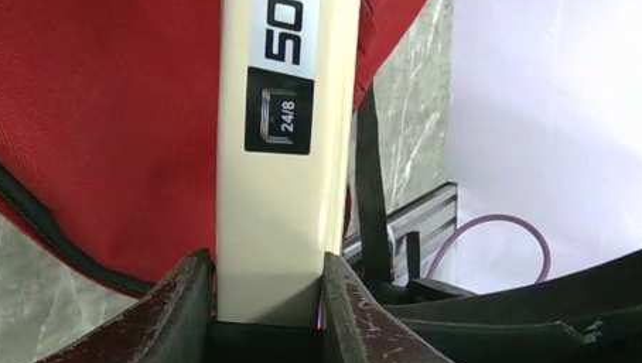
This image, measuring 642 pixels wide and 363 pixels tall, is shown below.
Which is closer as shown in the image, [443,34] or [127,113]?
[127,113]

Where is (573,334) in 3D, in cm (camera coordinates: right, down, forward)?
(7.7, 4.6, 18.7)

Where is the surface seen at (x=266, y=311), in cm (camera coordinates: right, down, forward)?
(-1.2, 2.8, 13.3)

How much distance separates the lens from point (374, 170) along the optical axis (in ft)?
1.795

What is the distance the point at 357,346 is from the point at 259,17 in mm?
67

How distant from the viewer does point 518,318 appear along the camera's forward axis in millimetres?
196

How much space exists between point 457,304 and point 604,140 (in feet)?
1.678

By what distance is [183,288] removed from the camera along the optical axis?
0.110 meters

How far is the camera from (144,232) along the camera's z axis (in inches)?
9.51

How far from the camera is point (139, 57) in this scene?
260mm

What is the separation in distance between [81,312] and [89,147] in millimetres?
131

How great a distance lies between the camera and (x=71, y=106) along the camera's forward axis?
8.26 inches

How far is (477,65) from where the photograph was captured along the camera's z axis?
0.699 metres

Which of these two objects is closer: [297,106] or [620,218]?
[297,106]

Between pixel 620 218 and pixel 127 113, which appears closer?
pixel 127 113

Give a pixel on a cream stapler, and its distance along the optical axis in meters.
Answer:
[289,105], 0.124 meters

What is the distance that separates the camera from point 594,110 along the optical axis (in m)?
0.645

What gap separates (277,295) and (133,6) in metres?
0.173
